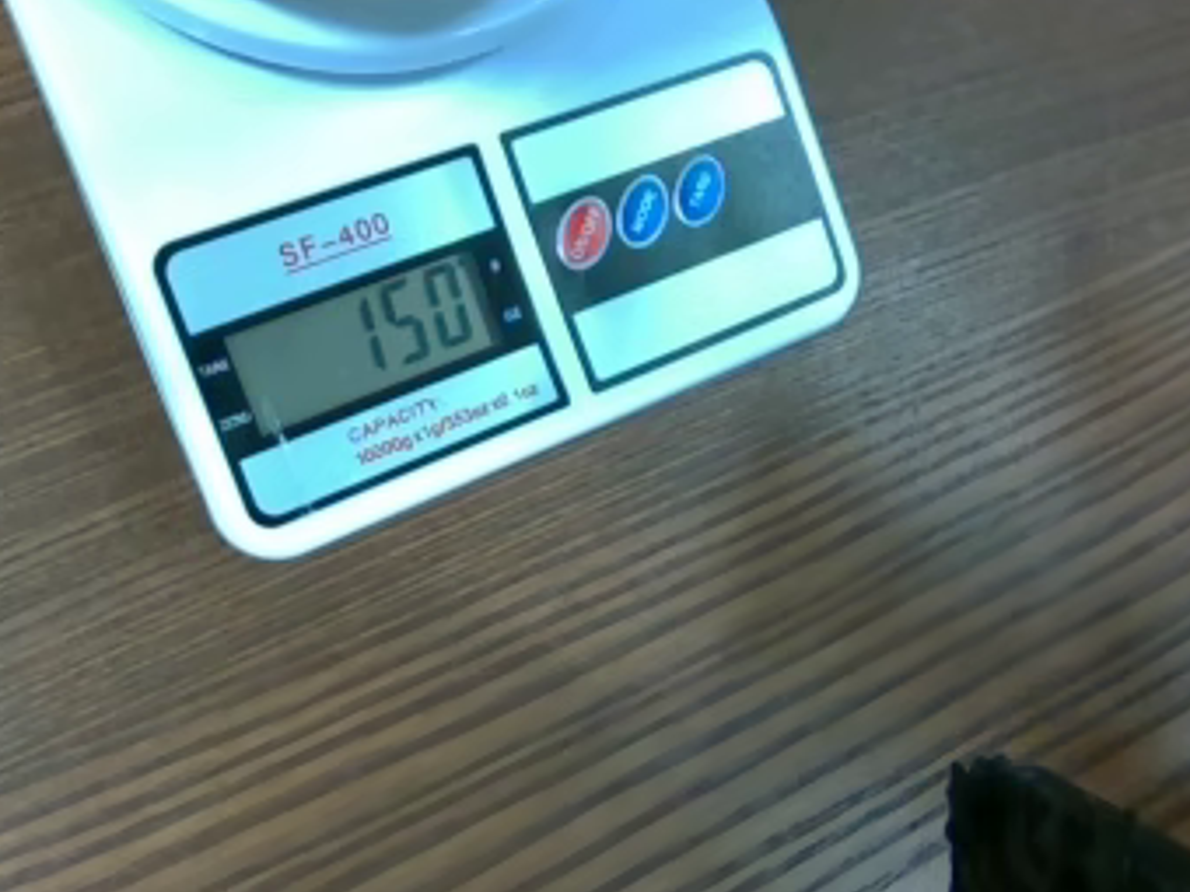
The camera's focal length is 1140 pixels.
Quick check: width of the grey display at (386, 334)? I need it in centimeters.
1.9 centimeters
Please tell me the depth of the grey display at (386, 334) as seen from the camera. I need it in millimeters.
218 millimeters
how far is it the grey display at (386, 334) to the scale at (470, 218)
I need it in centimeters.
2.9 centimeters
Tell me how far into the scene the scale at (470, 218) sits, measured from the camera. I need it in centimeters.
22.4 centimeters
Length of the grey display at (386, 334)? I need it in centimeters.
5.0 centimeters
